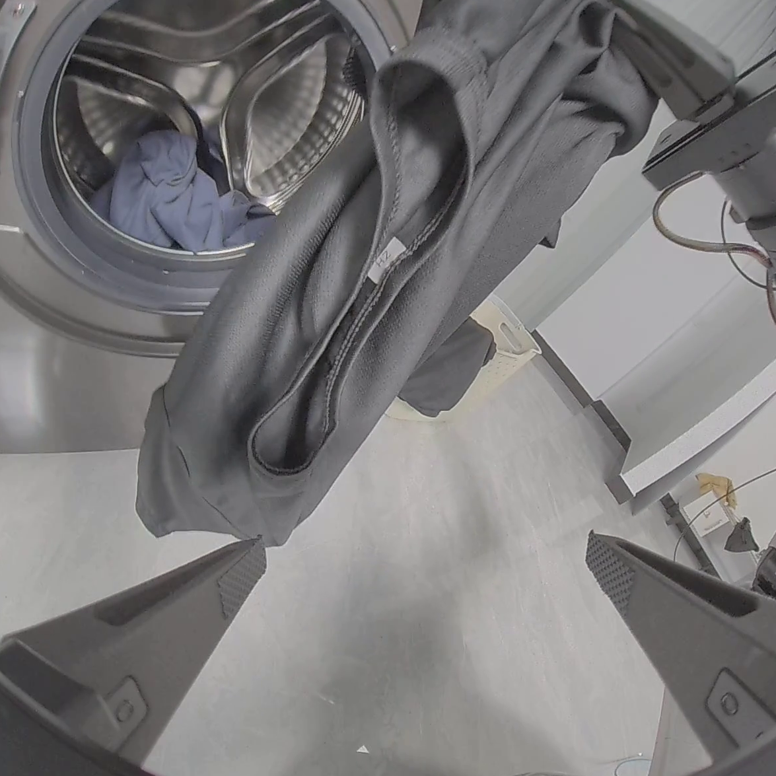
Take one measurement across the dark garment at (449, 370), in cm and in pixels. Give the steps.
Real size ≈ 23.0 cm
Edge pixels: (416, 410), (485, 327)
Size in the image = sqrt((485 - 416)^2 + (410 - 327)^2) = 108 px
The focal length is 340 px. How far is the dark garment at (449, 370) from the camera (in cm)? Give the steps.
Distance from the camera = focal length * real size / size in the image = 340 * 23.0 / 108 = 72.4 cm
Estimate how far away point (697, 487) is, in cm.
187.5
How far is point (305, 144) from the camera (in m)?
0.49
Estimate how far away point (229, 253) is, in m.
0.36
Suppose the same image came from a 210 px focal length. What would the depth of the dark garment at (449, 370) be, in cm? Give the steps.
Distance from the camera = focal length * real size / size in the image = 210 * 23.0 / 108 = 44.7 cm
